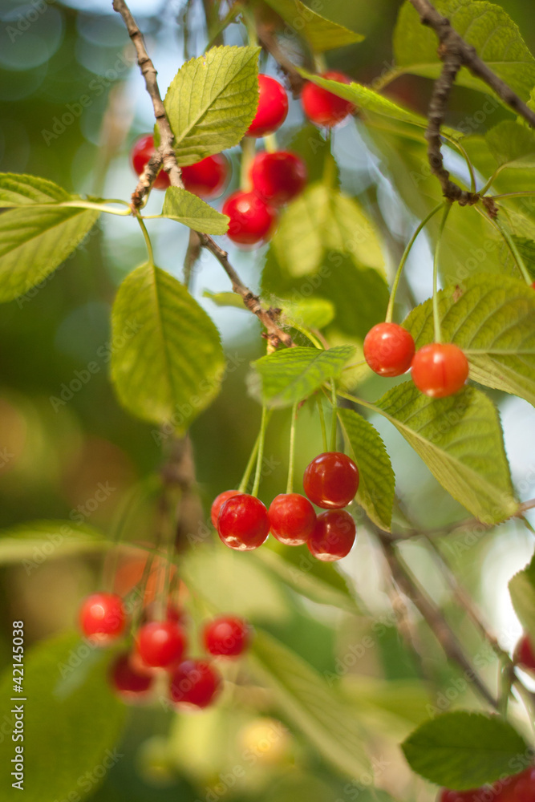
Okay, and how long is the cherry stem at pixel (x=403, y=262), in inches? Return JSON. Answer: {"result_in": 1.5}
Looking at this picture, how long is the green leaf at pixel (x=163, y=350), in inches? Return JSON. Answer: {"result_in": 2.4}
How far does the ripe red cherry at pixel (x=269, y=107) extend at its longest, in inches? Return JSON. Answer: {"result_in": 0.9}
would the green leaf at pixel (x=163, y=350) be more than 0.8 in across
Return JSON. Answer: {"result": true}
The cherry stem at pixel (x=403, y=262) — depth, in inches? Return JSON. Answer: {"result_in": 9.7}
